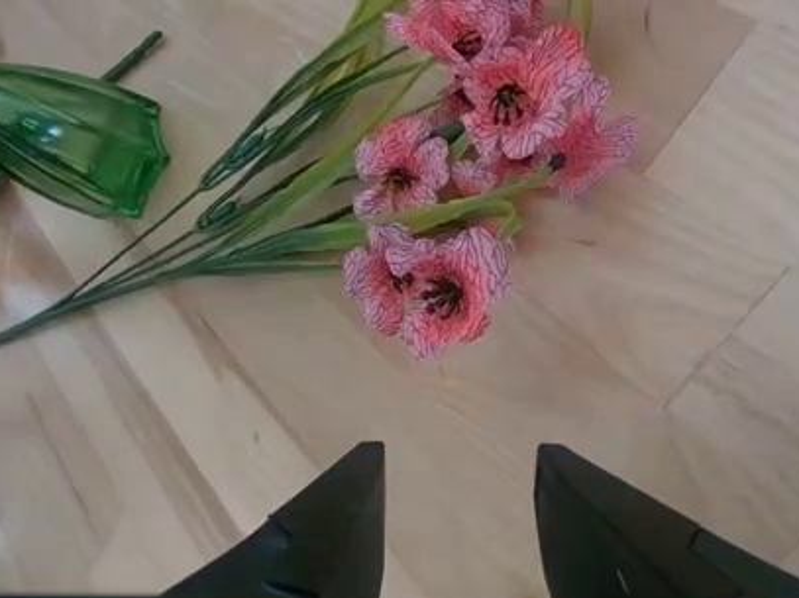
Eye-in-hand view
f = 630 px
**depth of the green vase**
268 millimetres.

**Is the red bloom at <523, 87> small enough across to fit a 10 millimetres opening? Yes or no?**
No.

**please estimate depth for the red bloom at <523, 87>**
147 millimetres.

